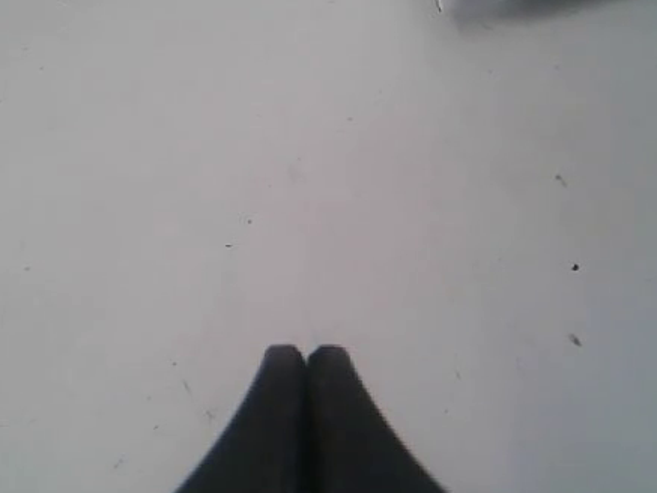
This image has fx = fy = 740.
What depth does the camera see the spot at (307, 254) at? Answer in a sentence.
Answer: The spot at (307, 254) lies at roughly 336mm from the camera.
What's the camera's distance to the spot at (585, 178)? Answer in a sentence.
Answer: The spot at (585, 178) is at a depth of 330mm.
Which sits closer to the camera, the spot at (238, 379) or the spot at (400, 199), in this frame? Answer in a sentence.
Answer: The nearer to the camera, of the spot at (238, 379) and the spot at (400, 199), is the spot at (238, 379).
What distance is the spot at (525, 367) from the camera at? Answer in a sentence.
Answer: From the lens, the spot at (525, 367) is about 270mm away.
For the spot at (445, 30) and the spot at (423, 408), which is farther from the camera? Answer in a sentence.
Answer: Given the spot at (445, 30) and the spot at (423, 408), the farther one from the lens is the spot at (445, 30).
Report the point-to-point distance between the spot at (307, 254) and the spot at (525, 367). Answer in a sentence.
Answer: The segment joining the spot at (307, 254) and the spot at (525, 367) has a length of 110mm.
